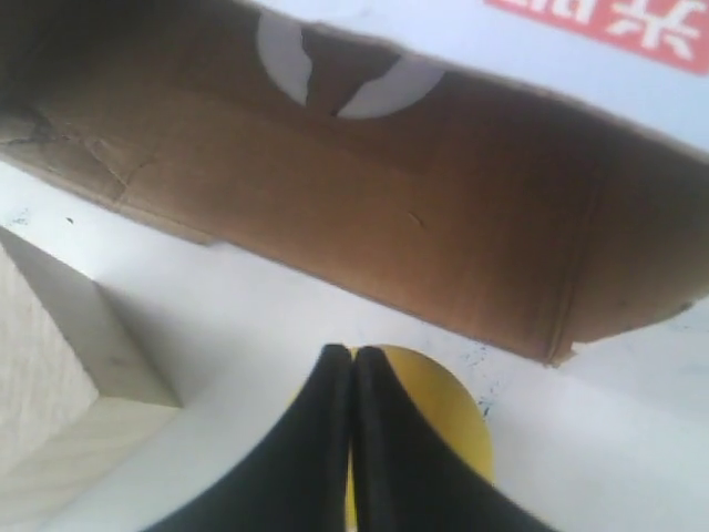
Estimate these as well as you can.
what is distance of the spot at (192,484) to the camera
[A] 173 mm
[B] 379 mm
A

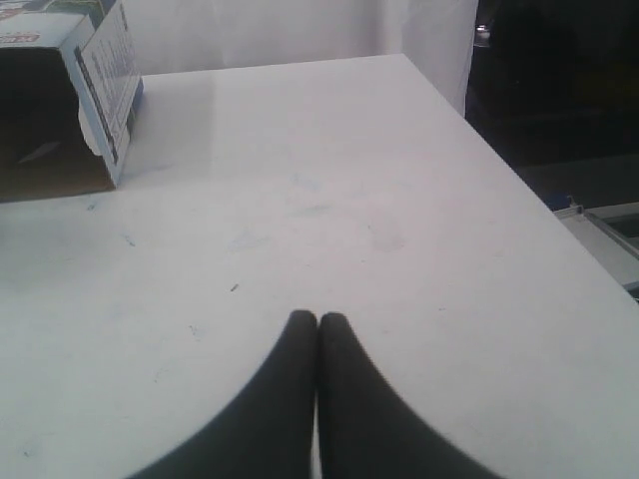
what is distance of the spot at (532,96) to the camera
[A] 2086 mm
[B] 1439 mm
A

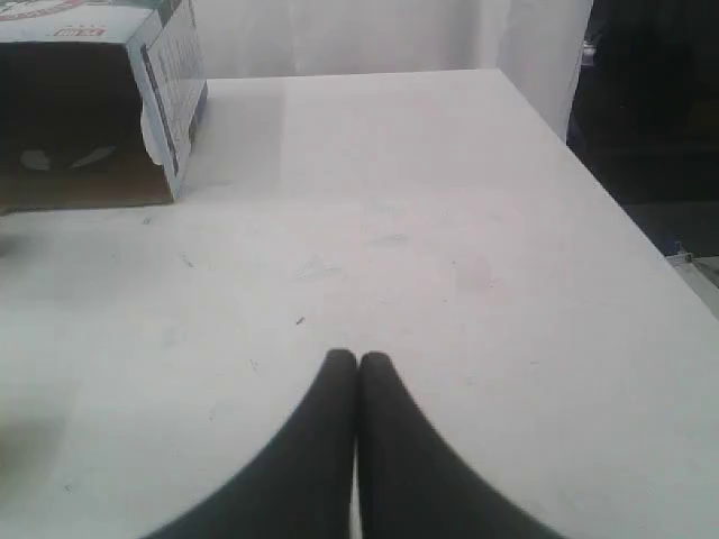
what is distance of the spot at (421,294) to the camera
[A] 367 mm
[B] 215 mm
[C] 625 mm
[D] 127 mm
A

